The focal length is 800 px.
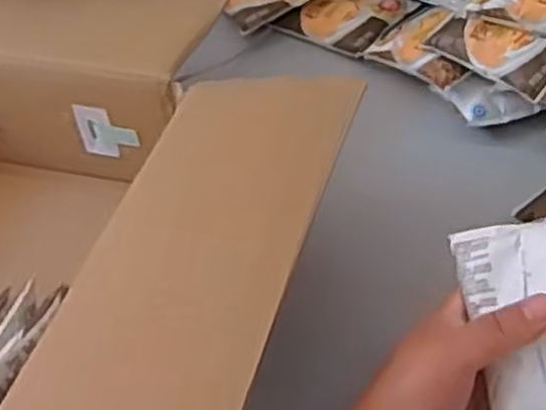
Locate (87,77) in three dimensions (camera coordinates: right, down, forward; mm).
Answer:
(-138, -97, 643)

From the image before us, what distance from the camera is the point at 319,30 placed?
0.79m

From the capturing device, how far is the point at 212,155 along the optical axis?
53.9 cm

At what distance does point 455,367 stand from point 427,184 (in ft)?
1.05

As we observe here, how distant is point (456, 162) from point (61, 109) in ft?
1.07

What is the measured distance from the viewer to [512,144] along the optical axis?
66.5cm

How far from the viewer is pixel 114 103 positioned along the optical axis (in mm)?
638

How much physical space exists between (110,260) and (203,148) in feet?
0.31

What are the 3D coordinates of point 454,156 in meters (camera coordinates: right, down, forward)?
(0.159, -0.043, 0.688)

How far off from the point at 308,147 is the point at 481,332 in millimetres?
189

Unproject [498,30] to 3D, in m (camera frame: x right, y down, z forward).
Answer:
(0.179, -0.138, 0.621)

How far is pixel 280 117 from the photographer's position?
1.776 ft

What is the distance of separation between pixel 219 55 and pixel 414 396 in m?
0.49

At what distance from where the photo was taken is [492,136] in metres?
0.67

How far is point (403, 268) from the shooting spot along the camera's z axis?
2.337 feet

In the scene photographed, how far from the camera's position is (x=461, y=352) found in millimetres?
399

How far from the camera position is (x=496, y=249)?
437mm
